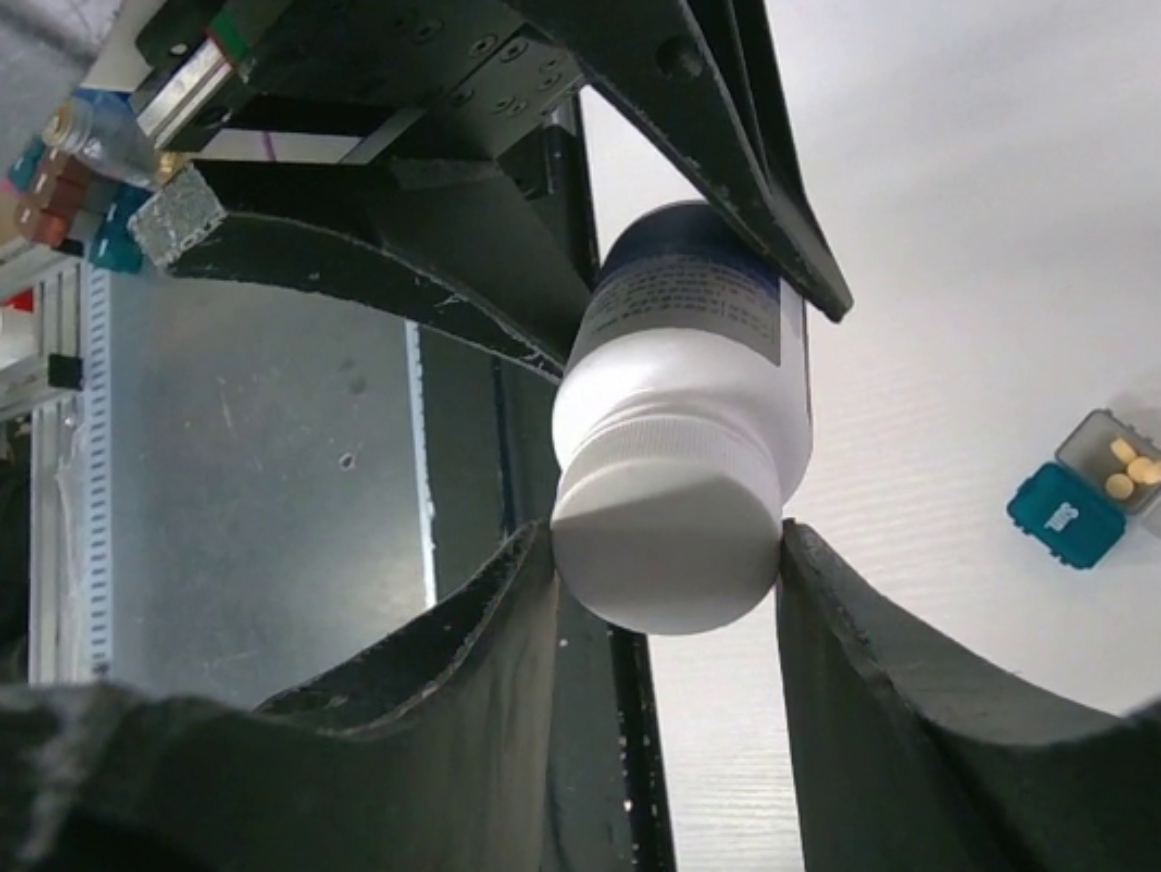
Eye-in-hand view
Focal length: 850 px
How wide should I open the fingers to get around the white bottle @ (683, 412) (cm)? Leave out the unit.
4.7
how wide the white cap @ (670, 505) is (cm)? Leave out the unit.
3.7
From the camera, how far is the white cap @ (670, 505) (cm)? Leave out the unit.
13.4
